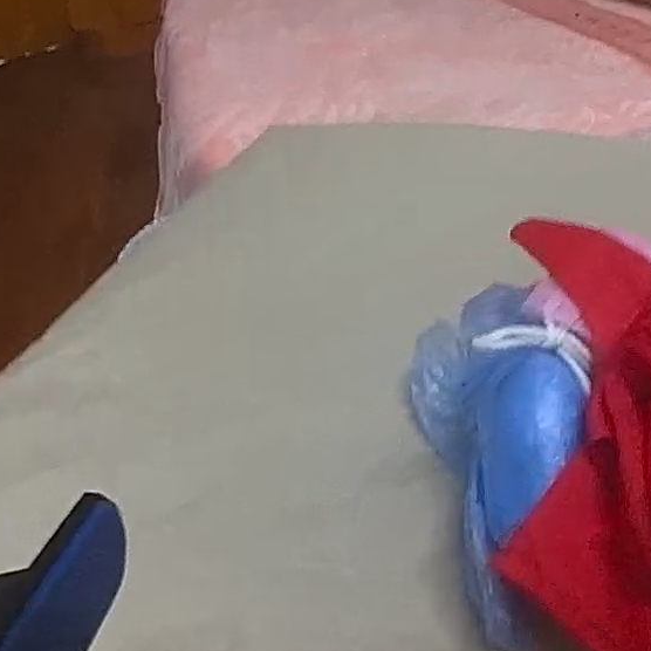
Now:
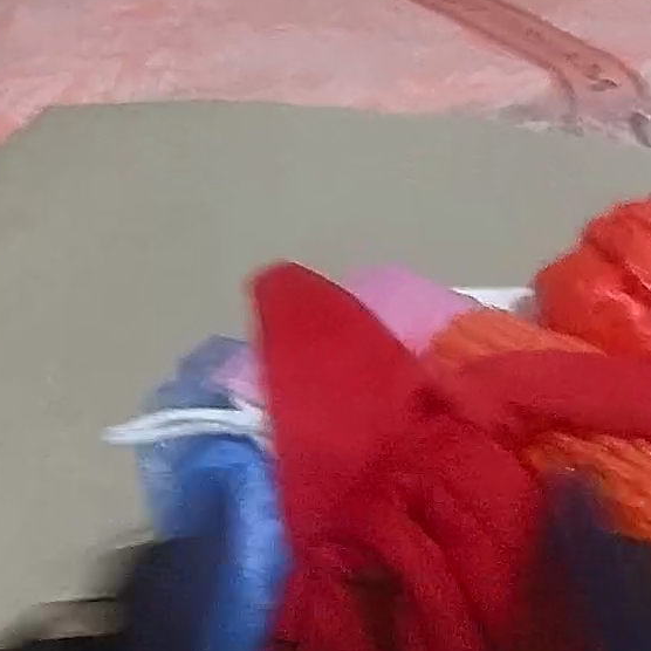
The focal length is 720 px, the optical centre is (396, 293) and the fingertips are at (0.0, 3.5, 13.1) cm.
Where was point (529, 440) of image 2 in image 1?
out of view
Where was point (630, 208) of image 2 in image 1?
out of view
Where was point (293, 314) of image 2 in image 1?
[557, 248]
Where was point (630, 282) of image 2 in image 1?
out of view
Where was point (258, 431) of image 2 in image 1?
[534, 333]
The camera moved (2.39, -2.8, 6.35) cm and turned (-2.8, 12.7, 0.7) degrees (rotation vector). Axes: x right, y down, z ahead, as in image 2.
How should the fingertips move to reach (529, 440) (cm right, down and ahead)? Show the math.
In image 1: out of view, so can't triangulate
Depth by eye: about 13.9 cm
Right of the camera = (x - centre x) * depth / focal length = (529 - 396) * 13.9 / 720 = 2.6 cm
Down from the camera = (y - centre y) * depth / focal length = (440 - 293) * 13.9 / 720 = 2.8 cm
Offset = (right, down, depth) - fingertips = (2.6, 2.8, 13.9) - (0.0, 3.5, 13.1) = (2.6, -0.7, 0.8) cm
Between the fingers? maybe
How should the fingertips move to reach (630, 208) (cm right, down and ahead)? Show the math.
In image 1: out of view, so can't triangulate
Depth by eye: about 23.9 cm
Right of the camera: about 8.1 cm
Down from the camera: about -2.9 cm
Offset = (right, down, depth) - fingertips = (8.1, -2.9, 23.9) - (0.0, 3.5, 13.1) = (8.1, -6.4, 10.8) cm
Between the fingers? no
